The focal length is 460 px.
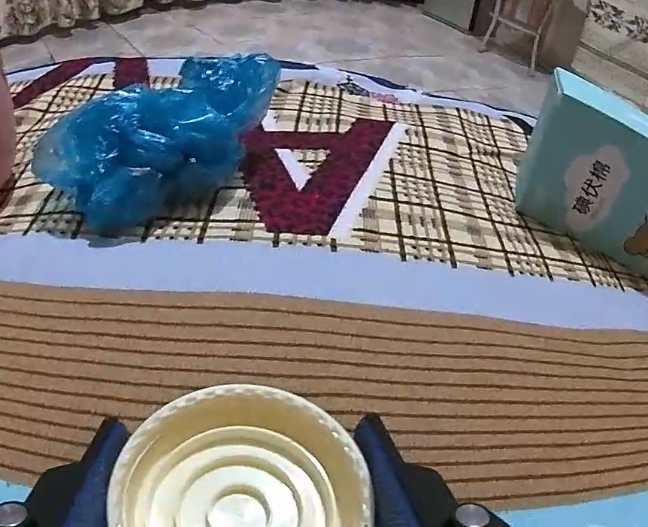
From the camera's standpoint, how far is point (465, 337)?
0.16 metres

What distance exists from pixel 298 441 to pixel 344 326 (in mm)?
53

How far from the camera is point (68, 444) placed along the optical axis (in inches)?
4.20

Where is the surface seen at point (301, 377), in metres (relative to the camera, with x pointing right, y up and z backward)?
(-0.006, -0.034, -0.137)

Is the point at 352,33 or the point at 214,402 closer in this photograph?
the point at 214,402

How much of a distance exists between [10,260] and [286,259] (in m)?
0.11

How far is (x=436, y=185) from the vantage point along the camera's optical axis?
0.739 ft

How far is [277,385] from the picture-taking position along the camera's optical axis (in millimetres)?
134

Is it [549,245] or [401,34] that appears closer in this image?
[549,245]

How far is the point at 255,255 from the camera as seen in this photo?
0.17 metres

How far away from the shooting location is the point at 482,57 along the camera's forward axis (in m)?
2.06

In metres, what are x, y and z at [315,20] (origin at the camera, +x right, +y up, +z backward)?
(0.004, 1.158, -2.011)

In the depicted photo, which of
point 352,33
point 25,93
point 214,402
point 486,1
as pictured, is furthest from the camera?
point 486,1

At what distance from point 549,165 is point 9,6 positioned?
2.15 meters

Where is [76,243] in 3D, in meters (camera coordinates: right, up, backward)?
(-0.093, 0.009, -0.158)

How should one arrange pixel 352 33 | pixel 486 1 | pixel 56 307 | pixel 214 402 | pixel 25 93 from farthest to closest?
1. pixel 486 1
2. pixel 352 33
3. pixel 25 93
4. pixel 56 307
5. pixel 214 402

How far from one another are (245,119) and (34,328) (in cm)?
11.3

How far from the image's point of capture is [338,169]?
218 millimetres

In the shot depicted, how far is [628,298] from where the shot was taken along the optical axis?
0.20 meters

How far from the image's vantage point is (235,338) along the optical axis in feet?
0.47

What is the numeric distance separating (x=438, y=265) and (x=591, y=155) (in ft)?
0.33

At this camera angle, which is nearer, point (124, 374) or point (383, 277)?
point (124, 374)

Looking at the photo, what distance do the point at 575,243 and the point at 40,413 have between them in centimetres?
24.5
